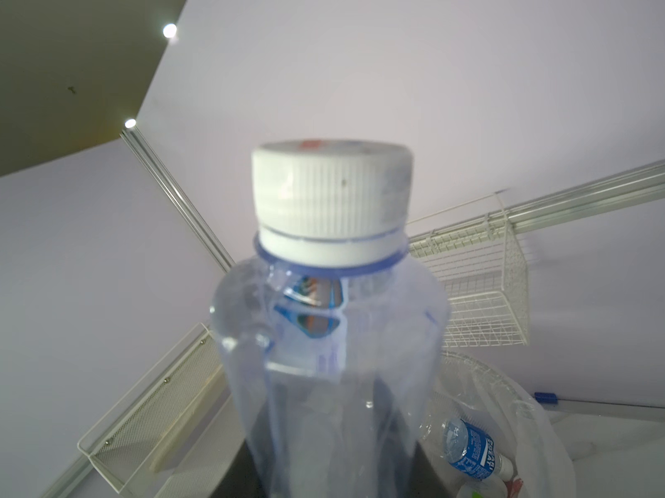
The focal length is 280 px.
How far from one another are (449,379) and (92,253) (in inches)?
31.28

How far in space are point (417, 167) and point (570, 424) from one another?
515mm

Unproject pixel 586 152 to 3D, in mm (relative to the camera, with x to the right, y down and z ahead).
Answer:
(312, -111, 347)

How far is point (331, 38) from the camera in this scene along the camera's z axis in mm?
403

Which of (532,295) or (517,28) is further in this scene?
(532,295)

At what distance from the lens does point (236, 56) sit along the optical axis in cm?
49.0

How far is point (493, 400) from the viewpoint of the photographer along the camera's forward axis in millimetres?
375

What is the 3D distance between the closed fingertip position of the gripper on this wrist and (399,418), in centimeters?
3.0

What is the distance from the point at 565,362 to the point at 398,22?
60.5cm

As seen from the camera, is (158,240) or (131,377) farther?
(158,240)

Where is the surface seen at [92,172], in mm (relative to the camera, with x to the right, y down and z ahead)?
(-597, -180, 677)

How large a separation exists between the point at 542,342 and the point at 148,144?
1020 mm

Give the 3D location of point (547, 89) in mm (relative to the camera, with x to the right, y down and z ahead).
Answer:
(254, -177, 331)

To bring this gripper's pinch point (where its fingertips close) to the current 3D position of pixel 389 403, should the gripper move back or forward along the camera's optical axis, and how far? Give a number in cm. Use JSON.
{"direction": "back", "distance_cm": 2.0}

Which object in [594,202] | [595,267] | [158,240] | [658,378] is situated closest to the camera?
[594,202]

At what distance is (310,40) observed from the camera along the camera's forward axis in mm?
417

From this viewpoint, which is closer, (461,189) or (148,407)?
(461,189)

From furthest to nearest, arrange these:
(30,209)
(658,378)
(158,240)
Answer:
(158,240), (30,209), (658,378)

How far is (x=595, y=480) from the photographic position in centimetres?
45.0

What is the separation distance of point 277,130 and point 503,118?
1.231ft

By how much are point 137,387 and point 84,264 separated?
0.297 metres

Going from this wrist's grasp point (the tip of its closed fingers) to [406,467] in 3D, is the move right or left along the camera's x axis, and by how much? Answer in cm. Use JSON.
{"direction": "right", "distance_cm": 1.9}

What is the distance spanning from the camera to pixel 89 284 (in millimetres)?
633

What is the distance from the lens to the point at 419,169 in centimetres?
45.0

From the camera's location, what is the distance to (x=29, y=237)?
1.883ft

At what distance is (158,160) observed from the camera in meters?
0.770

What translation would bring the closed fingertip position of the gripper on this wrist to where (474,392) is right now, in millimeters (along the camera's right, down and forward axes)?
(202, 141, 306)
